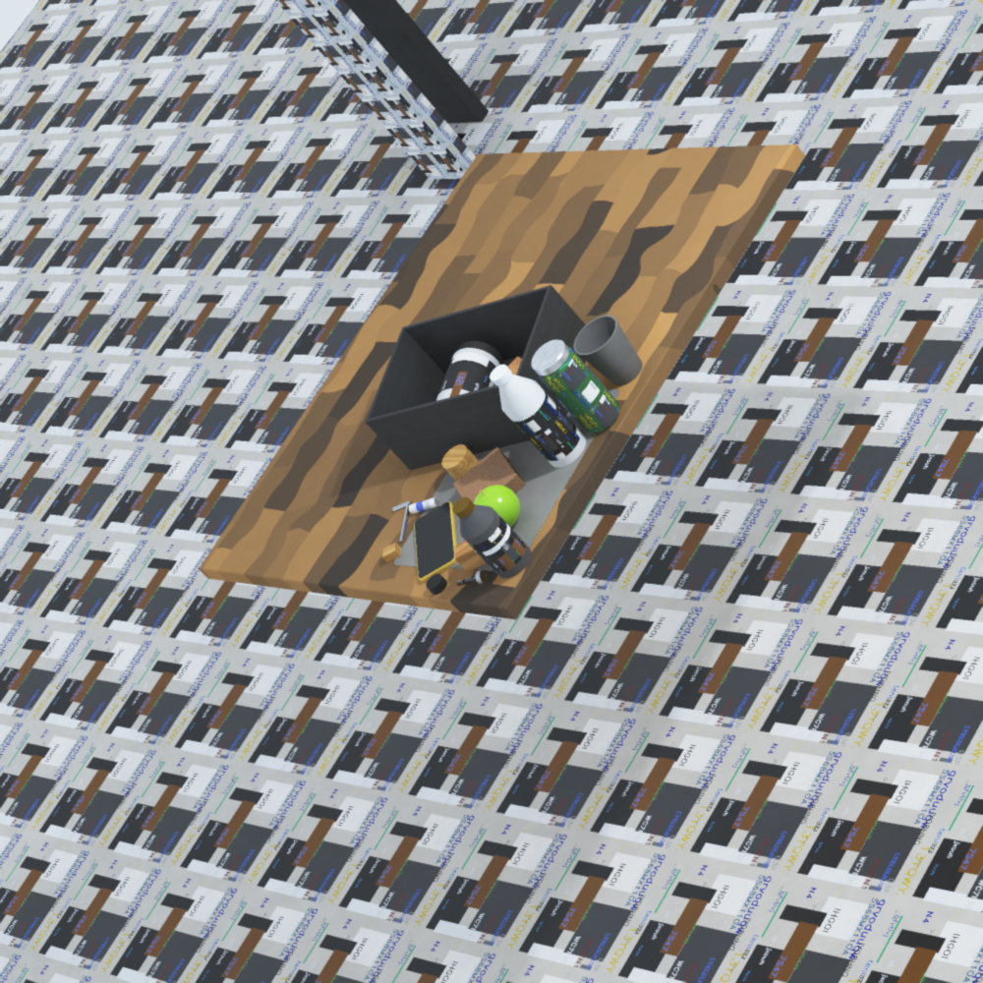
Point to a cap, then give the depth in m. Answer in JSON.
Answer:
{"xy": [436, 584], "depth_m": 4.873}

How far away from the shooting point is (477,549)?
4.768m

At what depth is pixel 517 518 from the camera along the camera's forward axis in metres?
4.871

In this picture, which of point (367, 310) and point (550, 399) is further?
point (367, 310)

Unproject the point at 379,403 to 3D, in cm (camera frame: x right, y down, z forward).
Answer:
(-17.4, -13.7, 510.8)

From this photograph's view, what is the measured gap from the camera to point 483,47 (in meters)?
7.828

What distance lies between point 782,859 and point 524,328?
1001 mm

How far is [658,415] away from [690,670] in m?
0.737

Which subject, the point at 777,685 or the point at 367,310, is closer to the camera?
the point at 777,685

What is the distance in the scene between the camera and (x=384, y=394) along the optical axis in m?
5.122

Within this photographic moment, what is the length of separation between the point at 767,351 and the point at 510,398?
5.254ft

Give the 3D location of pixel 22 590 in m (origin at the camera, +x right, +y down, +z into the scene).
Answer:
(-1.067, 0.225, 7.463)

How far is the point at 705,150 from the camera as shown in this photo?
523.6 cm

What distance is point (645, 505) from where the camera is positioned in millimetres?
6252

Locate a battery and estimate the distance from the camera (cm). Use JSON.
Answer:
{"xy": [424, 505], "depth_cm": 503.4}

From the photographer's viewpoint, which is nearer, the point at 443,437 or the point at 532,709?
the point at 443,437

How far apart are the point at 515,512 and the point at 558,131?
264.5cm

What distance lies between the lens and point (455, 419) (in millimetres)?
5009

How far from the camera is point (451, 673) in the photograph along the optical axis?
6274 millimetres
